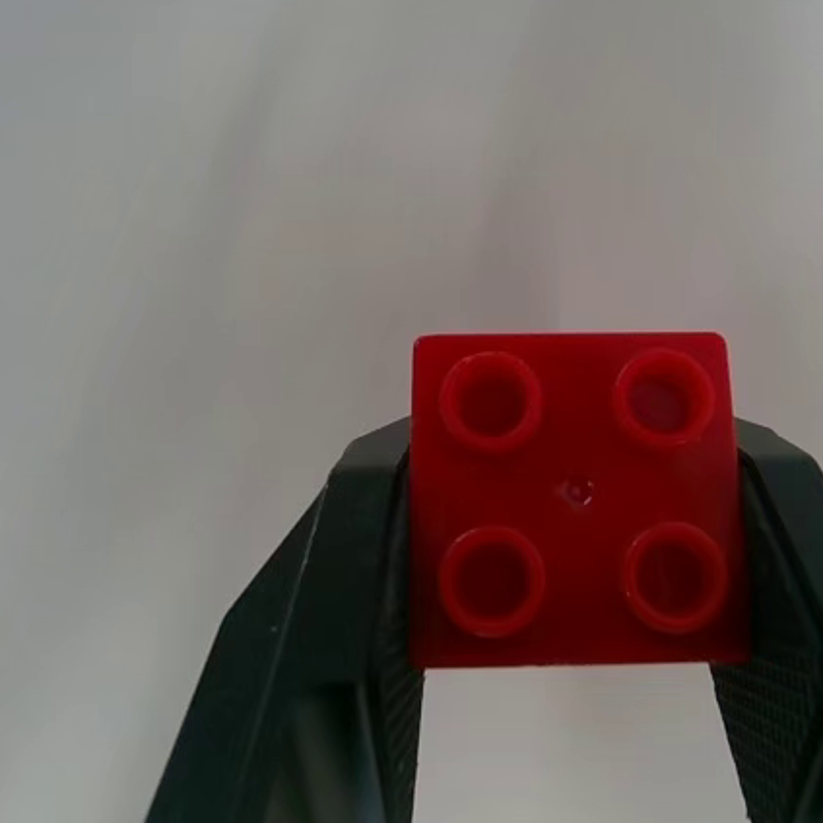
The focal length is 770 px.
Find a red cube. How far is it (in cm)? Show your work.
Location: (575, 521)
Edges: (579, 334), (579, 662)
Apparent size = 662 - 334 = 328 px
True size ≈ 3.1 cm
Distance = focal length · true size / apparent size = 770 · 3.1 / 328 = 7.3 cm
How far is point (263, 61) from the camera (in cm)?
15.7
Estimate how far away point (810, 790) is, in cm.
6.4
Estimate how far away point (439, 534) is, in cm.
7.3
